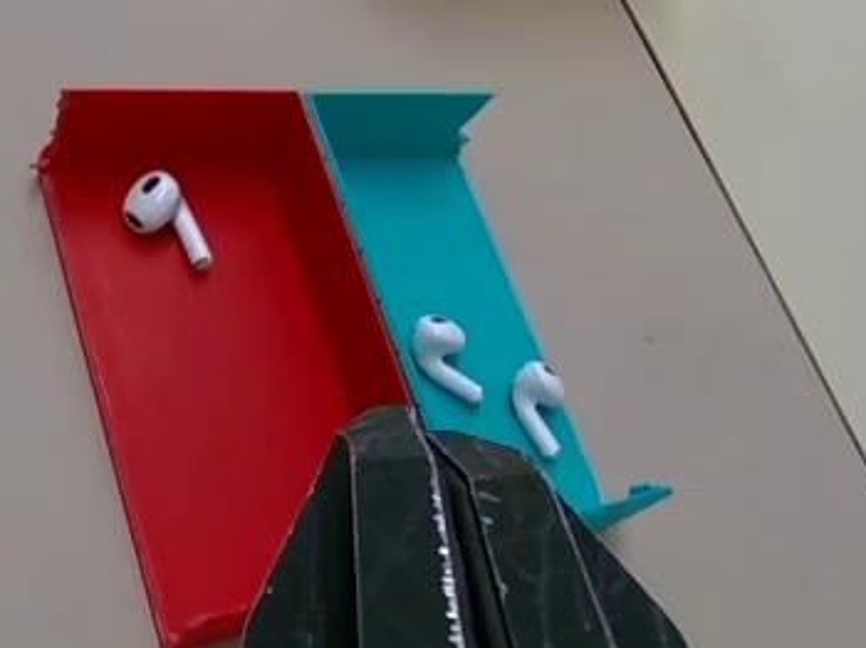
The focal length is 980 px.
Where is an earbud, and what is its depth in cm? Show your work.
Position in the image: (434, 340)
Opposite edges: (428, 314), (455, 396)
Span in pixels = √((455 − 428)² + (396 − 314)²) = 86 px
Physical span ≈ 2.6 cm
Distance = focal length × physical span ÷ span in pixels = 980 × 2.6 ÷ 86 = 29.6 cm
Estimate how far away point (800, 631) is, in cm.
31.6
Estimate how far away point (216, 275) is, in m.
0.287
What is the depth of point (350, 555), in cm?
7.1
